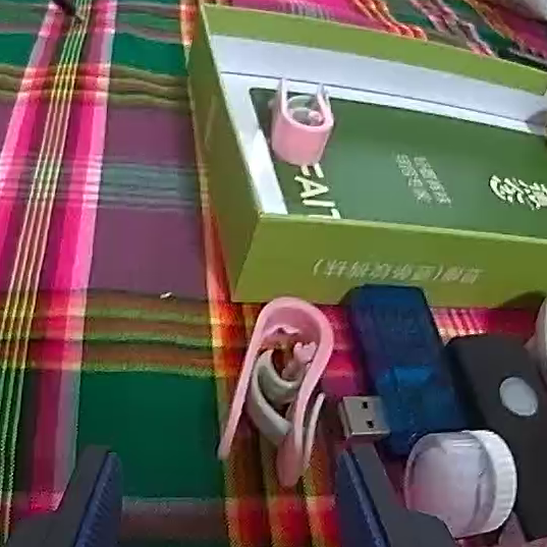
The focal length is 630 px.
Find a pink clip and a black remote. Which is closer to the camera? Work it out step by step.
Pink clip: pixel (303, 118), depth: about 24.7 cm
Black remote: pixel (516, 424), depth: about 15.3 cm
Comparison: 15.3 < 24.7
Closer: black remote
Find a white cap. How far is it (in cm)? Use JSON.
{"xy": [466, 480], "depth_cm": 13.5}
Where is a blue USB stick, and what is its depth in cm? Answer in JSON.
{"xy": [404, 368], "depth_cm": 16.7}
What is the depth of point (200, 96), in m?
0.241
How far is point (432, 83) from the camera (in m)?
0.299
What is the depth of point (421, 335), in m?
0.177
